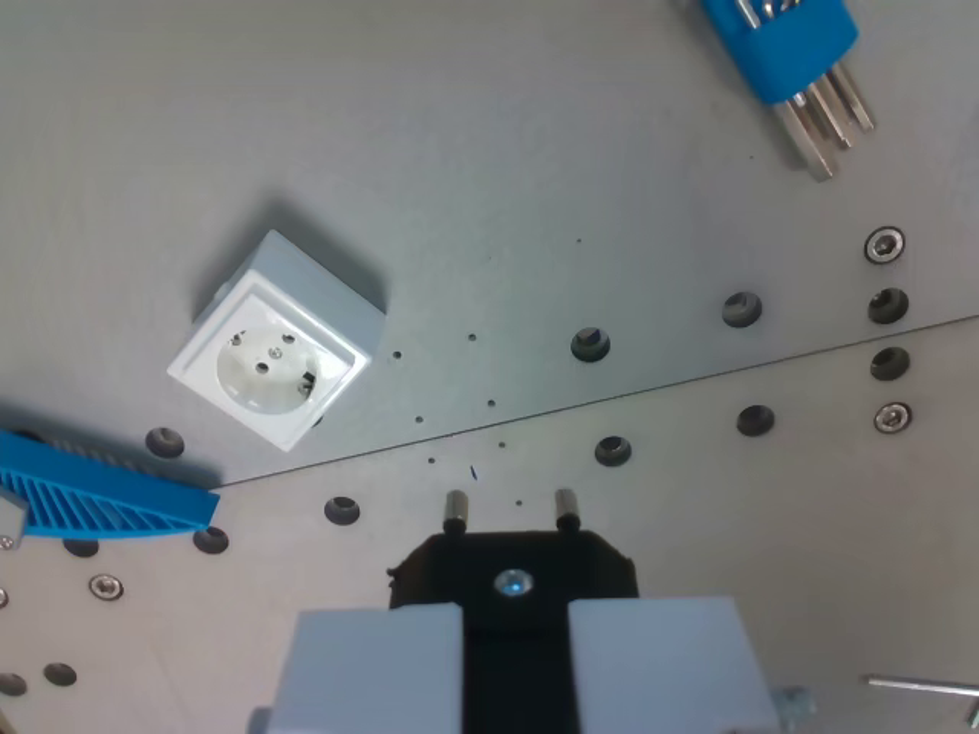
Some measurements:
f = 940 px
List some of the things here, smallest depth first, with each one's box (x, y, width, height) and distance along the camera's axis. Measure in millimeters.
1. blue hex key holder: [702, 0, 173, 180], 355 mm
2. blue plastic bracket: [702, 0, 156, 104], 355 mm
3. metal hex key: [736, 0, 99, 182], 372 mm
4. white power socket: [167, 231, 218, 220], 391 mm
5. blue plastic bracket: [0, 431, 219, 109], 427 mm
6. metal hex key: [864, 674, 115, 55], 528 mm

